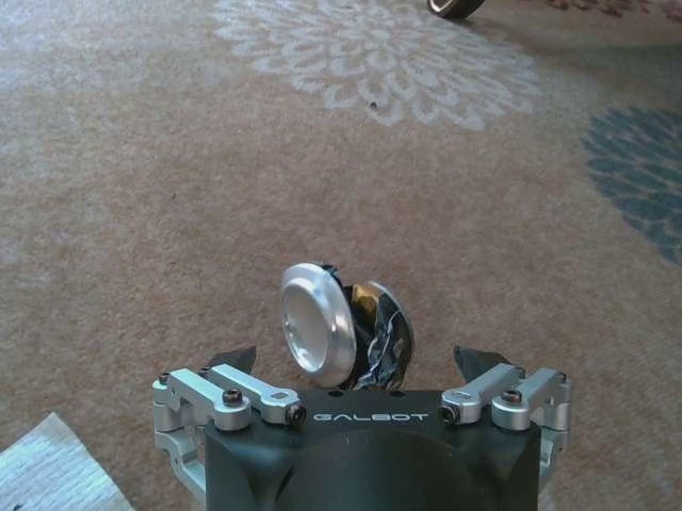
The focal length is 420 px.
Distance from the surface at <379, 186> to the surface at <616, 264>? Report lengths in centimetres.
20.6
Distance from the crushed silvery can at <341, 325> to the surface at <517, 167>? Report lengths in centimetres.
30.4
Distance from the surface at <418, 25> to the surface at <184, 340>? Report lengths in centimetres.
58.5
